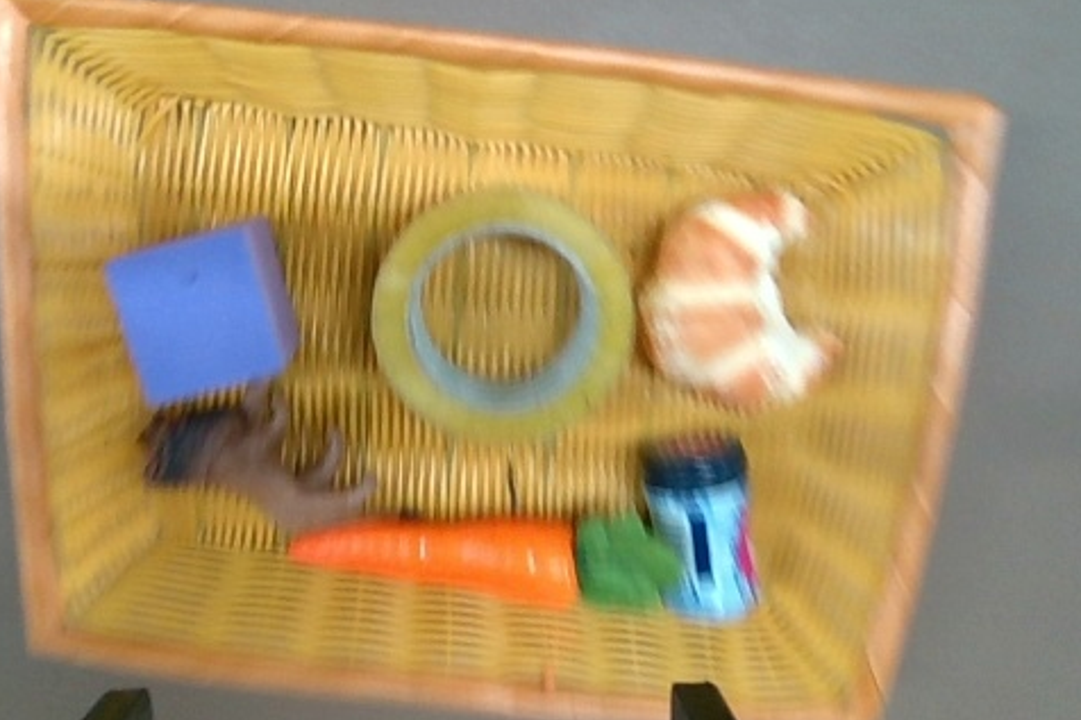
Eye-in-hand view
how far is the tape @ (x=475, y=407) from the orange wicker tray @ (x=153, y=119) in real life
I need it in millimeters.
Close to 194 millimeters.
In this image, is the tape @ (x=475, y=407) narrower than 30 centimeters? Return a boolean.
true
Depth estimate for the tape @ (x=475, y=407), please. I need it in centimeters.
I'd say 39.2 centimeters.
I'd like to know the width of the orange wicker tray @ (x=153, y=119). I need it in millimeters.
399 millimeters
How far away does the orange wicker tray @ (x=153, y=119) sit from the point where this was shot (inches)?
It's roughly 15.5 inches from the lens.
